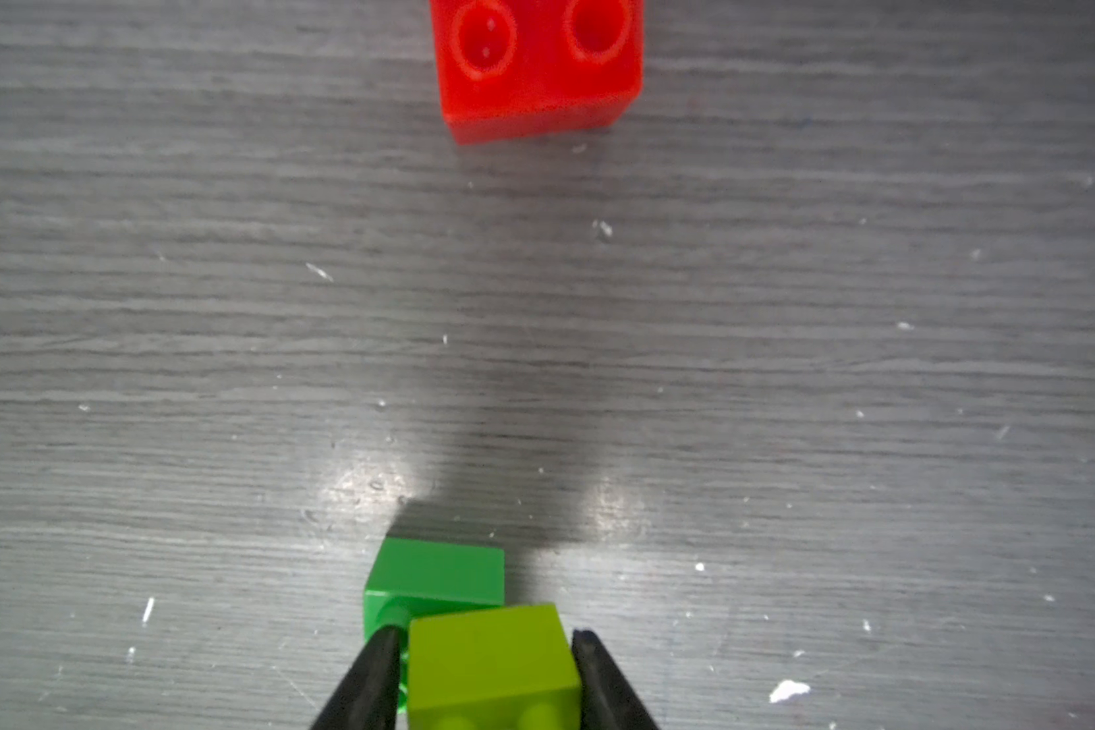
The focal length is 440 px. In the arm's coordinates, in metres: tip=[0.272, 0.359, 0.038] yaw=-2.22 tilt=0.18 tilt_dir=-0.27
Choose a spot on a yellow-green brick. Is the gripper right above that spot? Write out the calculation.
Yellow-green brick: pixel (493, 663)
Where the gripper would land: (499, 651)
Gap right in the image ≈ 0.000 m
Gap up in the image ≈ 0.010 m (measured in the arm's xy plane; from this camera angle, the point appears below the landing spot)
Image right, in the arm's axes = (cos(yaw), sin(yaw)) = (cos(-2.22), sin(-2.22)) = (-0.605, -0.797)
Image up, in the arm's axes = (-sin(yaw), cos(yaw)) = (0.797, -0.605)
Move = gap right × image right + gap up × image up = 0.000 × (-0.605, -0.797) + 0.010 × (0.797, -0.605) = (0.008, -0.006) m
New position = tip + move = (0.272, 0.359) + (0.008, -0.006) = (0.280, 0.353) m
Distance to move = √(0.008² + (-0.006)²) = 0.010 m
Lined up (within 0.02 m)? 0.010 < 0.02, so yes
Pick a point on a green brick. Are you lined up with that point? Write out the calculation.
Green brick: pixel (437, 571)
Where the gripper would land: (499, 651)
Gap right in the image ≈ -0.015 m
Gap up in the image ≈ 0.010 m
Image right, in the arm's axes = (cos(yaw), sin(yaw)) = (cos(-2.22), sin(-2.22)) = (-0.605, -0.797)
Image up, in the arm's axes = (-sin(yaw), cos(yaw)) = (0.797, -0.605)
Move = gap right × image right + gap up × image up = -0.015 × (-0.605, -0.797) + 0.010 × (0.797, -0.605) = (0.017, 0.006) m
New position = tip + move = (0.272, 0.359) + (0.017, 0.006) = (0.289, 0.365) m
Distance to move = √(0.017² + 0.006²) = 0.018 m
Lined up (within 0.02 m)? 0.018 < 0.02, so yes
